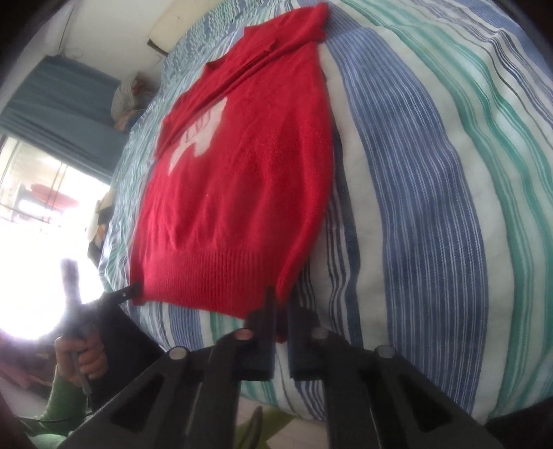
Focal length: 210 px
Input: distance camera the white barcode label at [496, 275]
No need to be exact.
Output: no white barcode label visible
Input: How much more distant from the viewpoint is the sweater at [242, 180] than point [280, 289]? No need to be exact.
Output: approximately 3 centimeters
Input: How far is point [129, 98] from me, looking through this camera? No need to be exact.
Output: approximately 142 centimeters
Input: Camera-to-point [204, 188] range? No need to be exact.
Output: approximately 18 centimeters
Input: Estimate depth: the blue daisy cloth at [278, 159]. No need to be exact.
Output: not in this picture
